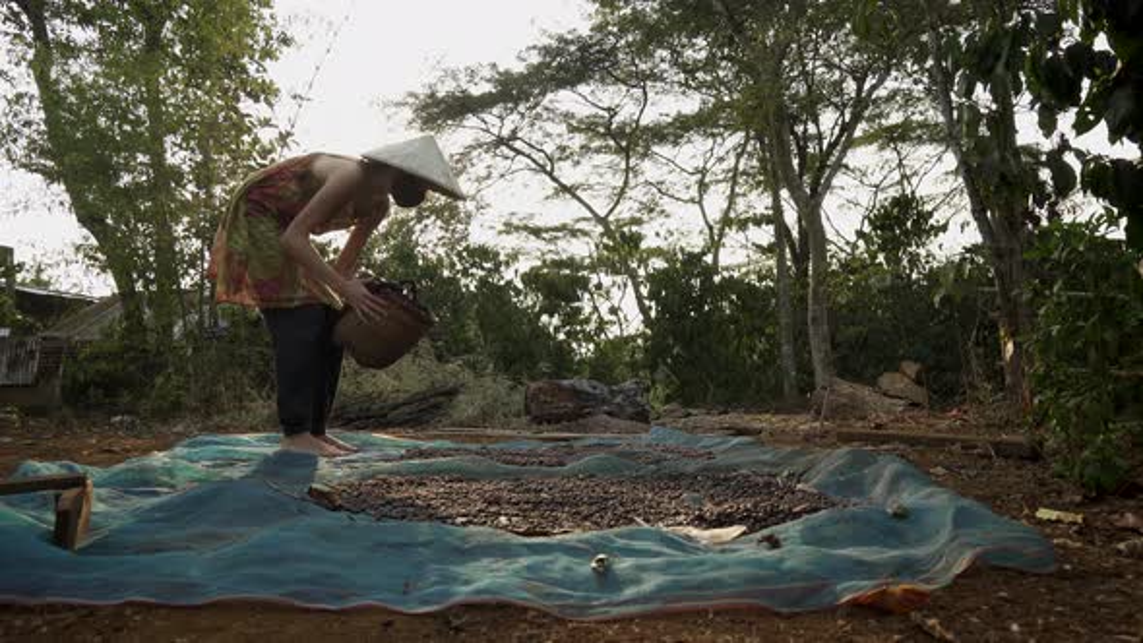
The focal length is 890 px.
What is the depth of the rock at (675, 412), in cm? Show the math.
Edges: (659, 413), (694, 410)
Physical size ~ 29.1 cm
Size in the image = sqrt((694 - 659)**2 + (413 - 410)**2) = 35 px
Distance from the camera = focal length * physical size / size in the image = 890 * 29.1 / 35 = 740.0 cm
